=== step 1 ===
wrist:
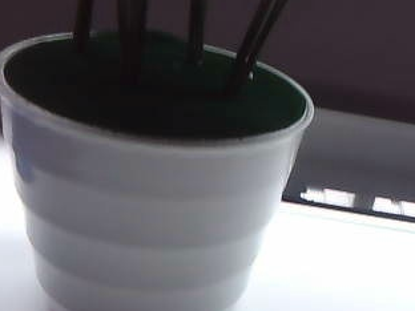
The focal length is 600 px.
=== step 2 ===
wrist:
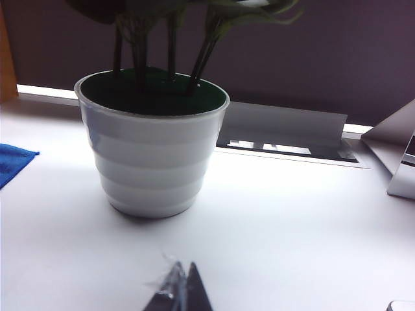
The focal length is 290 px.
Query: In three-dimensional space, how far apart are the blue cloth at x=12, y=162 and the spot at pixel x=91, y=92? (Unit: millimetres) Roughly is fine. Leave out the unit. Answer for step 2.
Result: 187
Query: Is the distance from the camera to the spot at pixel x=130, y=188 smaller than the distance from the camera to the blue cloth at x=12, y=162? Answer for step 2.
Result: Yes.
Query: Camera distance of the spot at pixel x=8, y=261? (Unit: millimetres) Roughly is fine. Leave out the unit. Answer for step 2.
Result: 270
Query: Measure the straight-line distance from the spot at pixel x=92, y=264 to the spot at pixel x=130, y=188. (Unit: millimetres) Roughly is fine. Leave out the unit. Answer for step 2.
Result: 80
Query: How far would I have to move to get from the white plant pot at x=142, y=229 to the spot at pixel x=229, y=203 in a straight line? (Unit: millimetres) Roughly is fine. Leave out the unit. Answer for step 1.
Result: 42
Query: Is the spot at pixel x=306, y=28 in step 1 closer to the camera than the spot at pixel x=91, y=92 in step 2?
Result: No.
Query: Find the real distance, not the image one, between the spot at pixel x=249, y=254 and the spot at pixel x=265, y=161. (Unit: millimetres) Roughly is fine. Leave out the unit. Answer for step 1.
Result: 67
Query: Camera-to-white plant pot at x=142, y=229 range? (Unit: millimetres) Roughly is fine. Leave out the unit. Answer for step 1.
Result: 285
